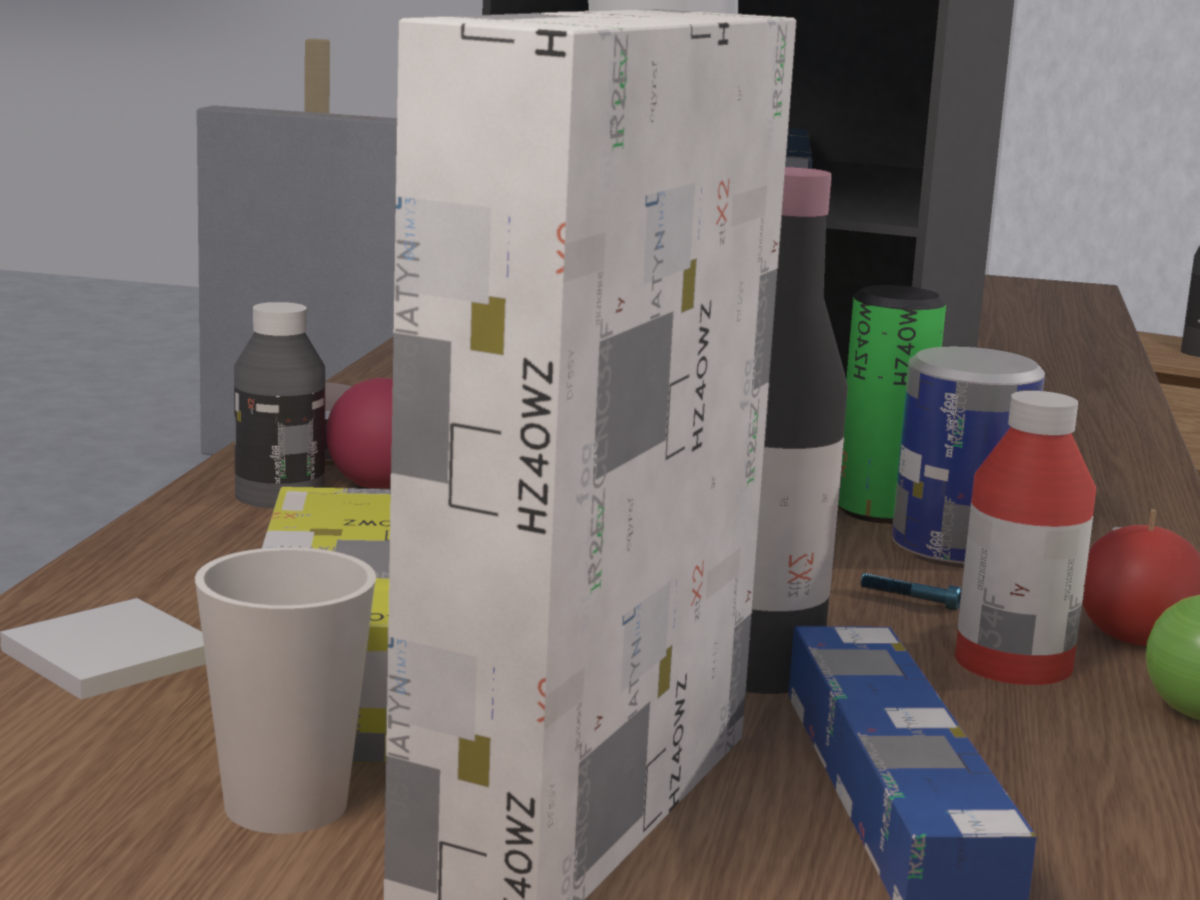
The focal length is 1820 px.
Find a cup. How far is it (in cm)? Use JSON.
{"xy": [285, 680], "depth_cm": 64.9}
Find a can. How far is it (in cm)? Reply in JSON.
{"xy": [881, 391], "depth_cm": 104.7}
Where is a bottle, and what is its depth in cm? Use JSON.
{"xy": [278, 407], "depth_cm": 102.7}
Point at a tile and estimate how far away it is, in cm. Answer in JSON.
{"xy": [106, 647], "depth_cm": 81.2}
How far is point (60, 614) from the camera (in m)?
0.871
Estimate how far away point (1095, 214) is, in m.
5.574
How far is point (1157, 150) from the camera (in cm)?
526.8
